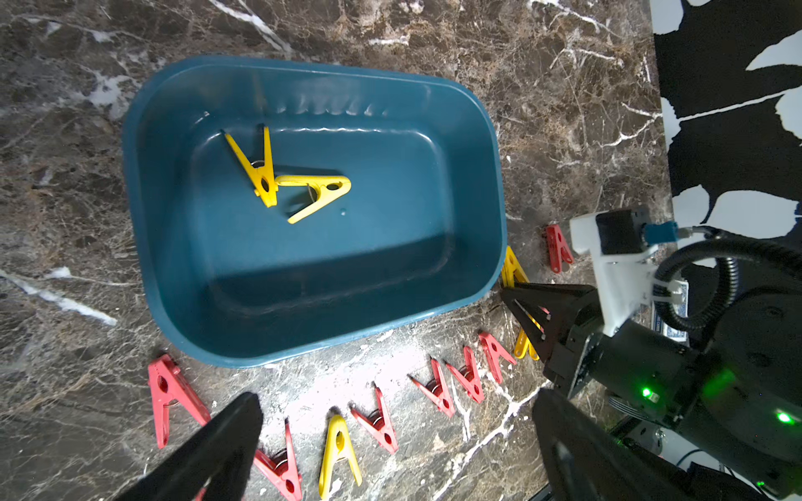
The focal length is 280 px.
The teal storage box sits 10.4 inches from the camera.
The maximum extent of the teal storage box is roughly 9.7 inches.
